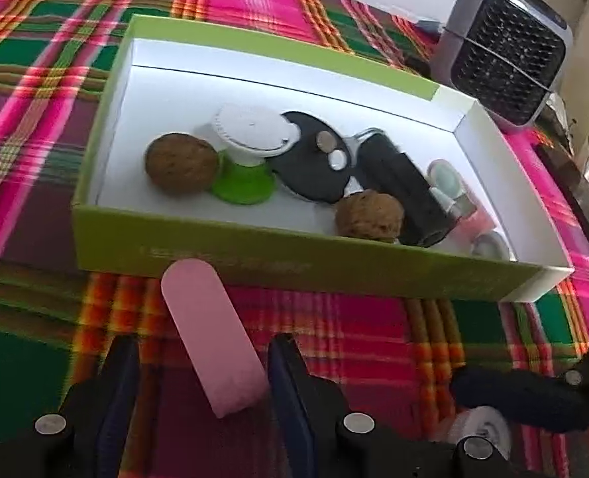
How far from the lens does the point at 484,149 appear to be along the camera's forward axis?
0.865 feet

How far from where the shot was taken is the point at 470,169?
0.273 m

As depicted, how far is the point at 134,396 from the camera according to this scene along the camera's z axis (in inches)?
3.84

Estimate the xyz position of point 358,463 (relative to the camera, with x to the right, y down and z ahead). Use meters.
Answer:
(0.015, 0.044, 0.073)

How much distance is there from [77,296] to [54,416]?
62 millimetres

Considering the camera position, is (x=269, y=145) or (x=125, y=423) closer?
(x=125, y=423)

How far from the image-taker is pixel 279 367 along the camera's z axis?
0.341 feet

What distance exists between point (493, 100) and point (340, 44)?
0.149 meters

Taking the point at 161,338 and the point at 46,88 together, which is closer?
the point at 161,338

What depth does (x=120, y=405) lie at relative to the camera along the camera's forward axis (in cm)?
8.5

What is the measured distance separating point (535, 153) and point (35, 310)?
444mm

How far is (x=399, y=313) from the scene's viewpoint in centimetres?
17.1

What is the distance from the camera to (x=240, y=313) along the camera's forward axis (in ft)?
0.473

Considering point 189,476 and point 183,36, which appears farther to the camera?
point 183,36

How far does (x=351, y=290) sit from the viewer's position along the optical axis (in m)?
0.164

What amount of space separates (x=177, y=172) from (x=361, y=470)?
0.120 m

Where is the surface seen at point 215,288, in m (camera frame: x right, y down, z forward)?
(-0.024, 0.015, 0.123)

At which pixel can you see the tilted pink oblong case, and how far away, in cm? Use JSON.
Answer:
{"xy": [212, 339], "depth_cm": 11.5}
